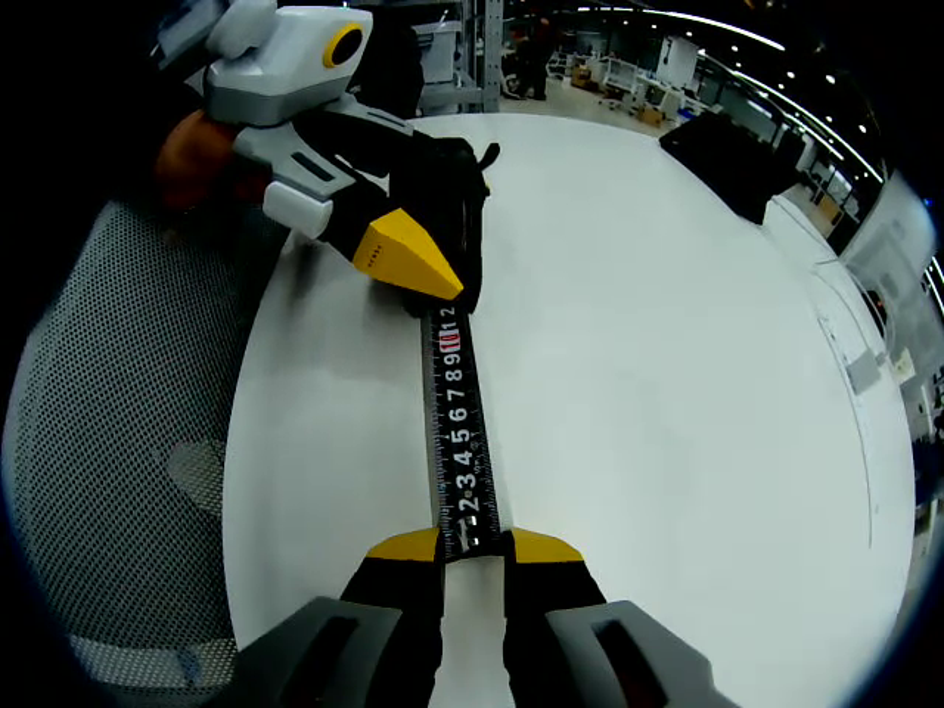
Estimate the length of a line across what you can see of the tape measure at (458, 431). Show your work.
True size ≈ 2.3 cm
Endpoints: (427, 436), (484, 428)
Size in pixels = √((484 - 427)² + (436 - 428)²) = 58 px
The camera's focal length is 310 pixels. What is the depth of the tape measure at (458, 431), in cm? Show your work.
Distance = focal length × true size / size in pixels = 310 × 2.3 / 58 = 12.3 cm
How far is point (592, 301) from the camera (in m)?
0.184
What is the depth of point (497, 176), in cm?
25.4
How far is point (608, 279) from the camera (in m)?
0.194
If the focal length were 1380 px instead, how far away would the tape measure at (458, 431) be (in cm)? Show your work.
Distance = focal length × true size / size in pixels = 1380 × 2.3 / 58 = 54.7 cm
